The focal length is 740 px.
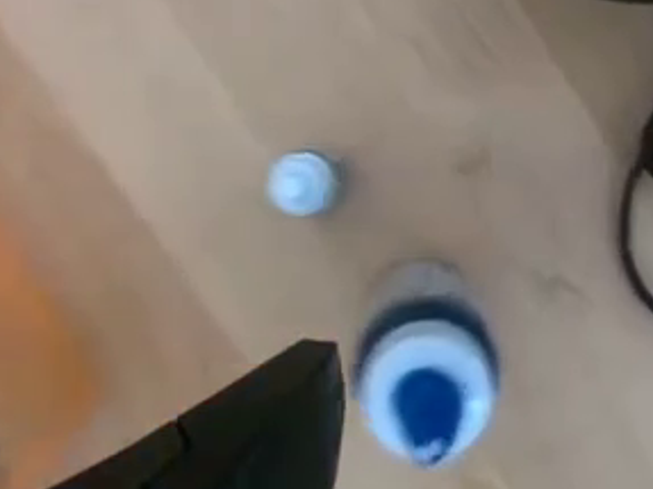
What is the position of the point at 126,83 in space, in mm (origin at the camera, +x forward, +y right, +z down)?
(254, -64, -53)

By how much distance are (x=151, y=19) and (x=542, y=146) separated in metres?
0.135

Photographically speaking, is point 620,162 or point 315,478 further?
point 620,162

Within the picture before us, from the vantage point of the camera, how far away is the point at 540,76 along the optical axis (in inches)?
9.35

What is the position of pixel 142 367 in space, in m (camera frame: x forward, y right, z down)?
(0.263, -0.060, 0.041)

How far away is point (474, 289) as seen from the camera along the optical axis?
0.812ft

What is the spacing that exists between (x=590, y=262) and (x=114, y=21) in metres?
0.176

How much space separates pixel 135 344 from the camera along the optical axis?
263 millimetres

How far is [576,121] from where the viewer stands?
0.237 metres

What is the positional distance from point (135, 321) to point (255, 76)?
92mm

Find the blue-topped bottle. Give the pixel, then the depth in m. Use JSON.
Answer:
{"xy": [422, 385], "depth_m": 0.159}

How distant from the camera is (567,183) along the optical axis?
240mm

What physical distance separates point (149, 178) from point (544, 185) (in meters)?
0.132

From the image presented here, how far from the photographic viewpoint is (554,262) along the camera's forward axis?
243 millimetres

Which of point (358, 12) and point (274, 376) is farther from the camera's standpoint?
point (358, 12)

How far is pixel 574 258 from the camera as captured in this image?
242mm

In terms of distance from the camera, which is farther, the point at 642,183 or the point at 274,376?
the point at 642,183

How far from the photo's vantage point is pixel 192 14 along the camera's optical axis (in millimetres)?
249
